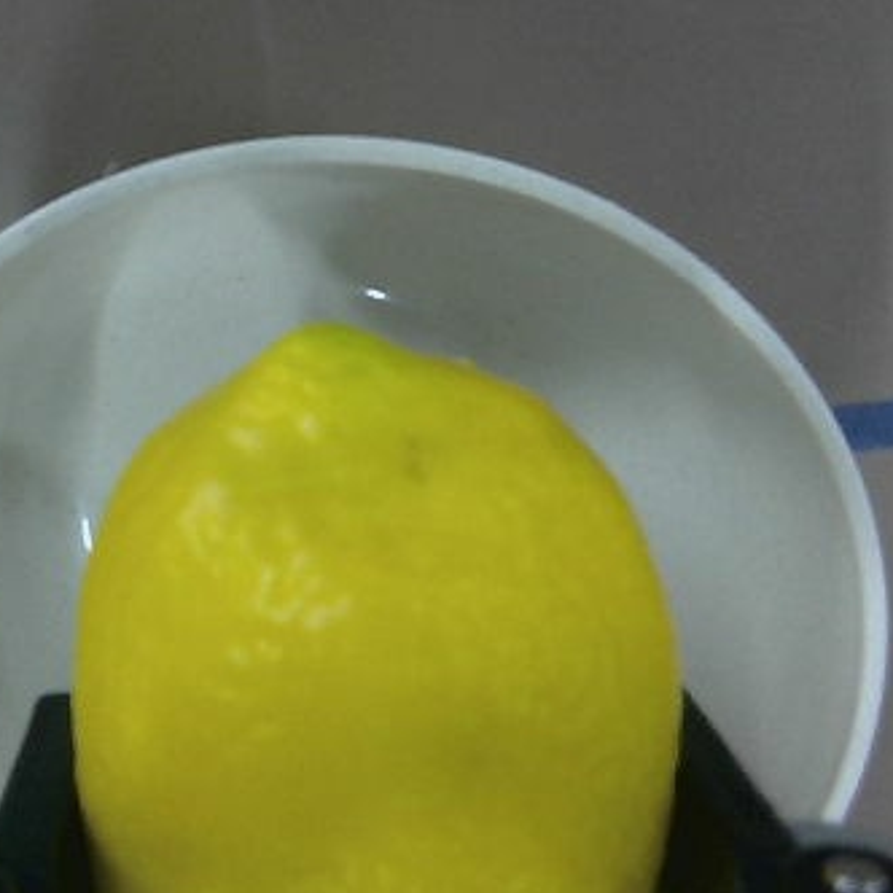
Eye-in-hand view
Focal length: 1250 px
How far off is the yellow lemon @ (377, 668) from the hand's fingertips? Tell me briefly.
Distance from the claw tips to the yellow lemon @ (377, 668) is estimated at 1.5in.
